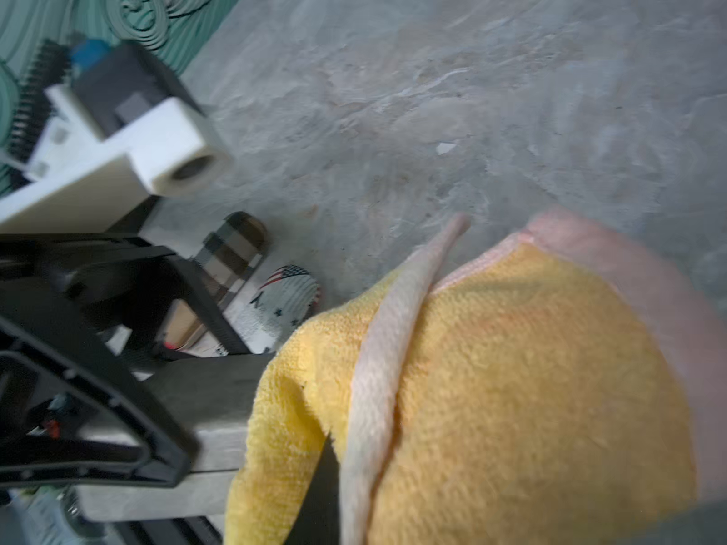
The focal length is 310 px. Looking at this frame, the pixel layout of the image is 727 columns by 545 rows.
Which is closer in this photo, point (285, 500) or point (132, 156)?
point (285, 500)

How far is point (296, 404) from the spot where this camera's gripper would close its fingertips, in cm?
2.8

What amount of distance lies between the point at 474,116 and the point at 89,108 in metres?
0.342

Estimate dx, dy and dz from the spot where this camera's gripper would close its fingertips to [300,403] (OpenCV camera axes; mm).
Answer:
(-25, -11, 2)

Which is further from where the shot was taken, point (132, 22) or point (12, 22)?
point (132, 22)

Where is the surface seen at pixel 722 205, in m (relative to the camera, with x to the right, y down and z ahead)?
(0.286, -0.050, 0.244)

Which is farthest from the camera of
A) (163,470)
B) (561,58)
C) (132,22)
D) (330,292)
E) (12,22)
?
(132,22)

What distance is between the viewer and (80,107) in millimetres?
116

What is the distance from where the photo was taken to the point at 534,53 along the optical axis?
1.168 ft

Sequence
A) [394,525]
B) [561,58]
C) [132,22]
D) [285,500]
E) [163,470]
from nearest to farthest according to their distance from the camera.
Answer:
1. [394,525]
2. [285,500]
3. [163,470]
4. [561,58]
5. [132,22]

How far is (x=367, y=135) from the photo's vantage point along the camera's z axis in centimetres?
38.2

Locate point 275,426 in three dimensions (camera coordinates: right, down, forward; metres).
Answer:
(-0.027, 0.044, 0.093)

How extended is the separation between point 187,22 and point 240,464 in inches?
30.85

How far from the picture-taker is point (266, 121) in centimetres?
45.6

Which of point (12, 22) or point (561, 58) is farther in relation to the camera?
point (12, 22)

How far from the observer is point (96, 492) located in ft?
0.367

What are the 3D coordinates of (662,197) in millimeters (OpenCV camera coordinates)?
(252, -59, 258)

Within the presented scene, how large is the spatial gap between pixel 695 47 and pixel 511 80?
0.168m

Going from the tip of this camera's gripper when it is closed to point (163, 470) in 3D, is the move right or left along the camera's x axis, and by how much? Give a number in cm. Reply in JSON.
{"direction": "left", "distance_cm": 7.5}

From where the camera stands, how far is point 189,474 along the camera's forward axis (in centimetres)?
11.3

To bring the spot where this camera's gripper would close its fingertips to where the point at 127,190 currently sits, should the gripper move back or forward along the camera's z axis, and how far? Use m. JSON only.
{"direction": "forward", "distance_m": 0.042}

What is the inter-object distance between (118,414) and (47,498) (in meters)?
0.358

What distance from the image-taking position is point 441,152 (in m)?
0.340

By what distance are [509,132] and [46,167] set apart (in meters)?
0.362

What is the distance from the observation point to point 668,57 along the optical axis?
0.306 metres

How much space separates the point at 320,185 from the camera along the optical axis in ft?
1.223

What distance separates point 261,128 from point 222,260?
229mm
